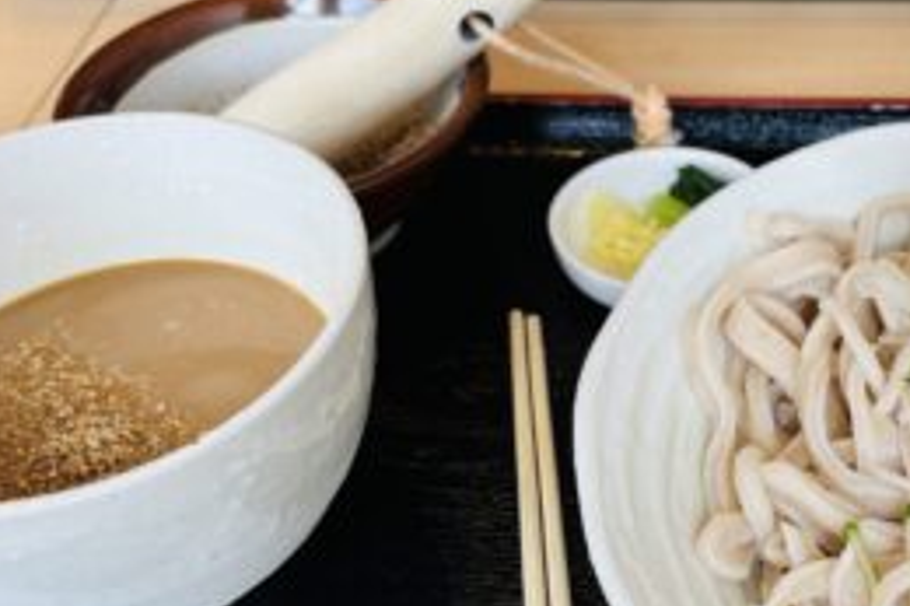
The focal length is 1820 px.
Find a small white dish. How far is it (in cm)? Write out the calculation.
Position in the image: (635, 190)
Edge pixels: (558, 253), (705, 148)
Size in pixels = sqrt((705 - 558)^2 + (253 - 148)^2) = 181 px
Real size ≈ 5.5 cm
Distance = focal length * real size / size in pixels = 1820 * 5.5 / 181 = 55.3 cm
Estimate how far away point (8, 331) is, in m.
0.457
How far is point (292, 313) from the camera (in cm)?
45.2
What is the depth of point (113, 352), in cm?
44.9
